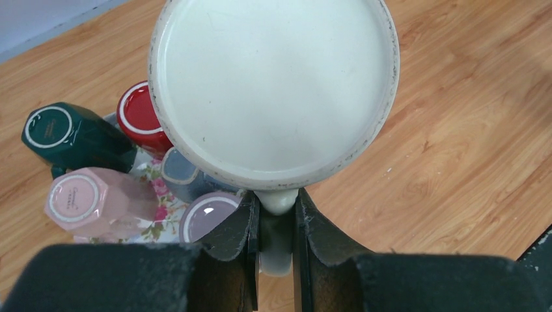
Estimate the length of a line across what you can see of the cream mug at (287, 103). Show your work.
Physical size ~ 9.3 cm
Edges: (153, 103), (392, 103)
Size in the image = 392 - 153 = 239 px
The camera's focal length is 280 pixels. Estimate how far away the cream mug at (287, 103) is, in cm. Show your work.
Depth = focal length * physical size / size in the image = 280 * 9.3 / 239 = 10.9 cm
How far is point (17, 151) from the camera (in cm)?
39.9
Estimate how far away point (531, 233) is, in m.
0.414
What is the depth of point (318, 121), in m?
0.107
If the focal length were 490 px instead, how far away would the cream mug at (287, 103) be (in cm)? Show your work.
Depth = focal length * physical size / size in the image = 490 * 9.3 / 239 = 19.1 cm
